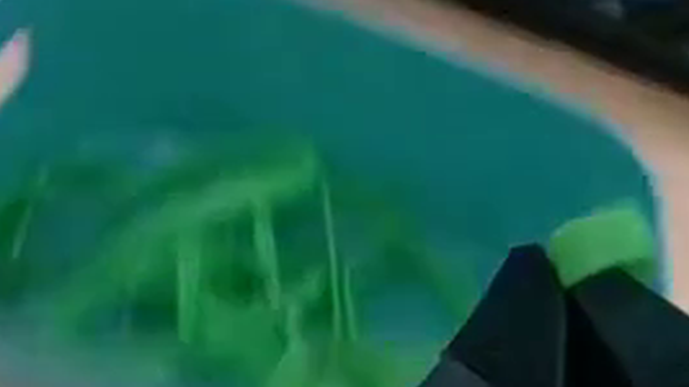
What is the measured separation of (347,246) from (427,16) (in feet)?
0.449

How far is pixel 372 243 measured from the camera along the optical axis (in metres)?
0.233

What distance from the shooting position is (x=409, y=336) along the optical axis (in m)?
0.222

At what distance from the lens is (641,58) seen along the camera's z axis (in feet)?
1.099

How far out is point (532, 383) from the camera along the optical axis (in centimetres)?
6.8

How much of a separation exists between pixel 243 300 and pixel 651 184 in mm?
101

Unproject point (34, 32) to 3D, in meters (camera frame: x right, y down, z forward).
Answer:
(-0.068, -0.037, 0.199)

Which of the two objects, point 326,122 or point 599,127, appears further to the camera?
point 326,122

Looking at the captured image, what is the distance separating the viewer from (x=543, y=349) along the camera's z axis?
0.075m

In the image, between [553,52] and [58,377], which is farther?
[553,52]

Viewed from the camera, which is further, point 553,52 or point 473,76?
point 553,52

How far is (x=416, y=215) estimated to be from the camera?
0.242m

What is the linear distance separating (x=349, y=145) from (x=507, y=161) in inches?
1.72

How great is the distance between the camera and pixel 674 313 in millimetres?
81

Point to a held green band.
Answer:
(602, 238)

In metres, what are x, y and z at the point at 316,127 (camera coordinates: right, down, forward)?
(-0.007, -0.018, 0.233)

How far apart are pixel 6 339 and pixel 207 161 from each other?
3.36 inches

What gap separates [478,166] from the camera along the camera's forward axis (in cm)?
22.8
